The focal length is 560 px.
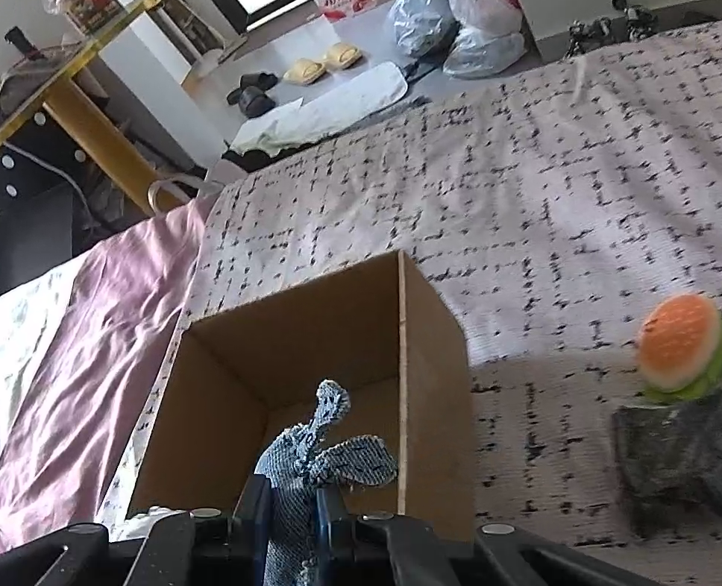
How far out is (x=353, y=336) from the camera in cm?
32.4

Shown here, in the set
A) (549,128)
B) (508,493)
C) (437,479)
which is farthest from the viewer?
(549,128)

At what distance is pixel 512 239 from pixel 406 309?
0.559 feet

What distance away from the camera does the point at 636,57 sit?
0.45m

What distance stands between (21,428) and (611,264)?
0.65 m

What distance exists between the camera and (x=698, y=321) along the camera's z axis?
24.2 cm

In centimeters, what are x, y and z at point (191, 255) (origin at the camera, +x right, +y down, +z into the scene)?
(-19.4, -4.6, 61.9)

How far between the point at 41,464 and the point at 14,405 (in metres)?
0.17

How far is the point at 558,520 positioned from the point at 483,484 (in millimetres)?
48

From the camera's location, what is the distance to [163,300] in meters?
0.60

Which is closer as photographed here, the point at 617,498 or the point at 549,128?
the point at 617,498

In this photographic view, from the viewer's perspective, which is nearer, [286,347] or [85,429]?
[286,347]

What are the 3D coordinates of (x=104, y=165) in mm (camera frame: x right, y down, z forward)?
(-486, -257, 973)

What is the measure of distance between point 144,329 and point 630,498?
1.641ft

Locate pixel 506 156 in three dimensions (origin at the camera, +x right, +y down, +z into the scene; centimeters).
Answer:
(12.6, -11.9, 46.1)

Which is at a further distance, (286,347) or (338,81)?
(338,81)

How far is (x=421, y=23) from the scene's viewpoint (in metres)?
1.50

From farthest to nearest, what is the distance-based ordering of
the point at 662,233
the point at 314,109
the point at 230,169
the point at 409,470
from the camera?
the point at 314,109 → the point at 230,169 → the point at 662,233 → the point at 409,470

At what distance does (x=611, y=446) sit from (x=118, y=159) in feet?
3.25

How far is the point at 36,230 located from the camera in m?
1.21

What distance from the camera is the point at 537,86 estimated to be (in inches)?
19.32

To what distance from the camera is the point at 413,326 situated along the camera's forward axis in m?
0.25

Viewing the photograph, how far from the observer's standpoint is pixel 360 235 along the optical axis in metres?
0.47
